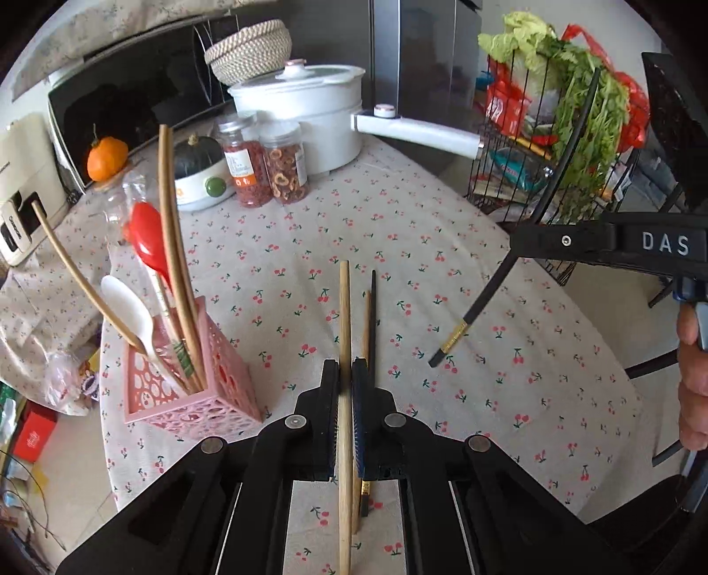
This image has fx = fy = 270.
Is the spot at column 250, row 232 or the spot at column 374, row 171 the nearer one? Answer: Closer: the spot at column 250, row 232
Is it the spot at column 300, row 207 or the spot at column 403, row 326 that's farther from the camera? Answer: the spot at column 300, row 207
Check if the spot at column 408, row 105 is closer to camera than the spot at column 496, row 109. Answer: no
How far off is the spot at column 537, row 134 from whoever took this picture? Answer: 307 millimeters or so.
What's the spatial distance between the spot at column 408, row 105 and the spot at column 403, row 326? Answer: It's about 609 millimeters.
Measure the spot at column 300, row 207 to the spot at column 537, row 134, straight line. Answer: They're about 422 millimeters apart.
